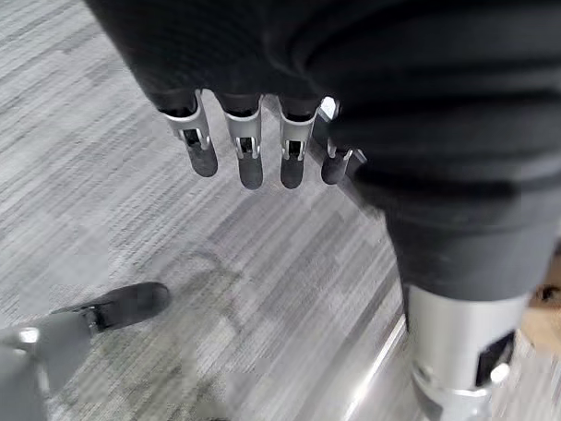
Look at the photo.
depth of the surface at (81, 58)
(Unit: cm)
Roughly 58.6 centimetres

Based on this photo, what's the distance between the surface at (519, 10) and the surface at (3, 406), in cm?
Roughly 25.1 centimetres

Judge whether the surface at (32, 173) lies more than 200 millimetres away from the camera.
Yes

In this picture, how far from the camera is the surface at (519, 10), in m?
Roughly 0.042 metres

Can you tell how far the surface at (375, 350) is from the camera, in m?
Roughly 0.618 metres

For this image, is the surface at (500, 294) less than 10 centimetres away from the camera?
Yes

